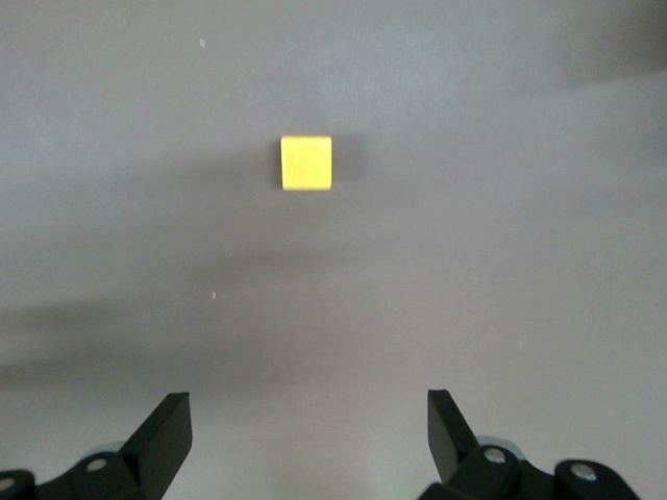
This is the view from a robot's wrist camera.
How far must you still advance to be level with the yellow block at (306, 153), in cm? 24.9 cm.
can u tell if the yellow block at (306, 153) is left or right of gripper Left.
